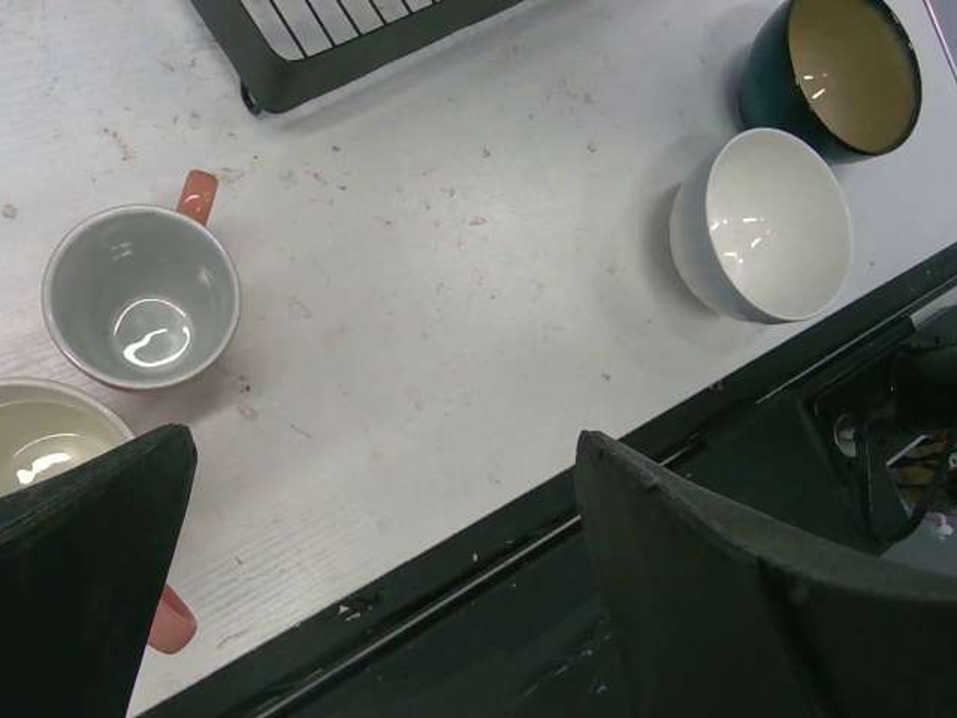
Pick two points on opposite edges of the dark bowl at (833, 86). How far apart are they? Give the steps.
Real span: about 12.3 cm
Edge pixels: (742, 80), (920, 80)
Apparent span = 920 - 742 = 178 px
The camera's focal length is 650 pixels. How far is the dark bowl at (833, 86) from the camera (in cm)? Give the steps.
Distance = focal length * real span / apparent span = 650 * 12.3 / 178 = 44.9 cm
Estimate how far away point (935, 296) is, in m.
0.523
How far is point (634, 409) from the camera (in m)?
0.409
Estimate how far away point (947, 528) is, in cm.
48.3
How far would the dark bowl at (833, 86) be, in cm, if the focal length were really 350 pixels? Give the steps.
Distance = focal length * real span / apparent span = 350 * 12.3 / 178 = 24.2 cm
